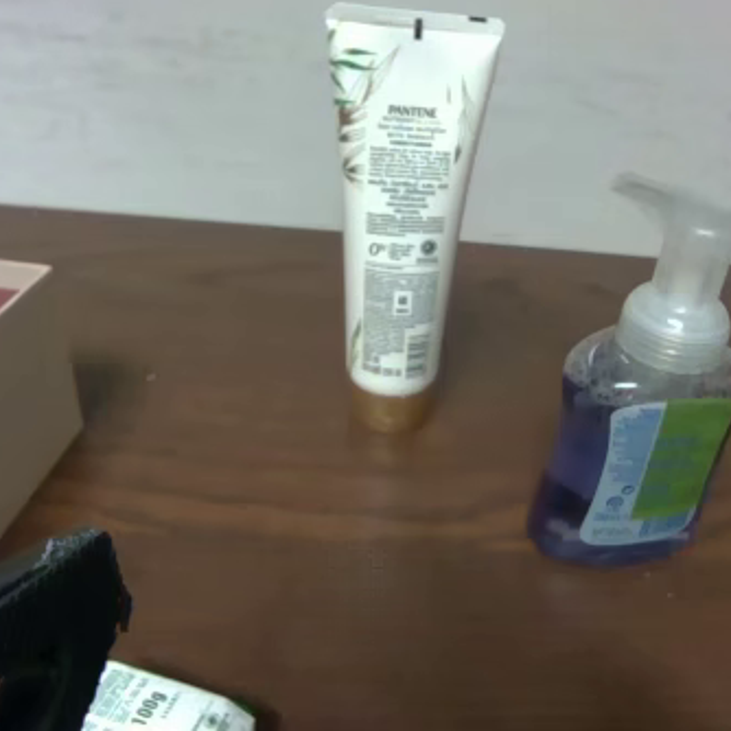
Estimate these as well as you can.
In this photo, which edge of the tube faces toward the bottle at (655, 370): right or left?
Answer: right
Which side should I shove the bottle at (655, 370) from, left or right, so it slides out of the frame across the more distant side edge?
Answer: right
